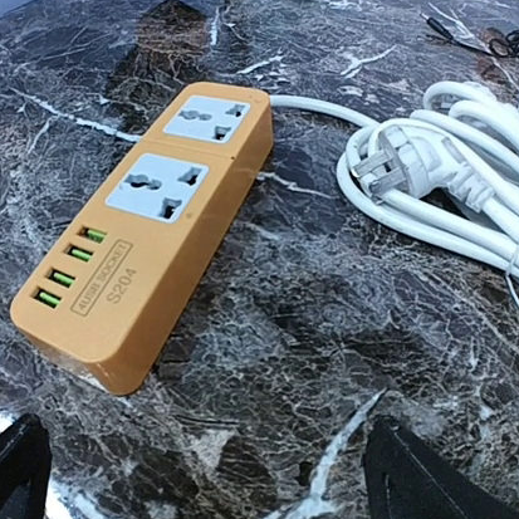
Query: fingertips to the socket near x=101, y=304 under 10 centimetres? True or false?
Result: true
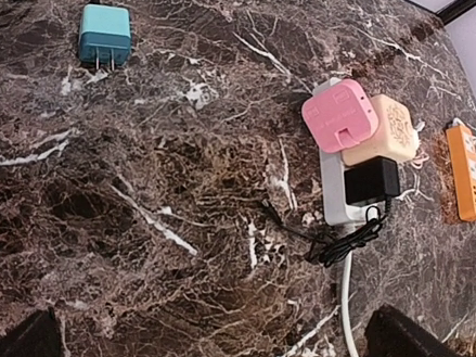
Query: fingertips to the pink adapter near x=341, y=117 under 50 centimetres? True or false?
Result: true
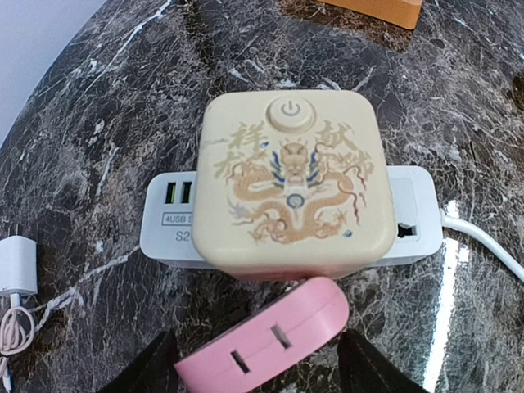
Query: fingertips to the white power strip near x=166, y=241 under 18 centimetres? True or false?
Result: true
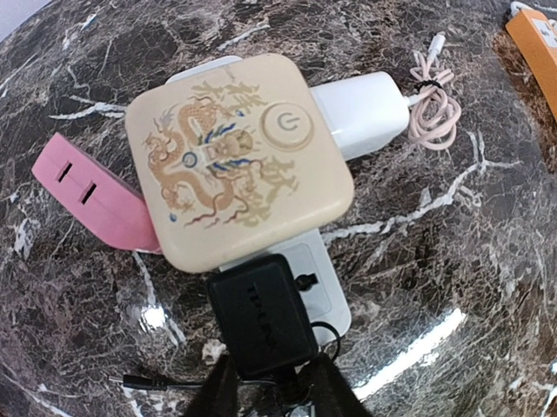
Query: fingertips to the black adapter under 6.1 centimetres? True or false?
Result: true
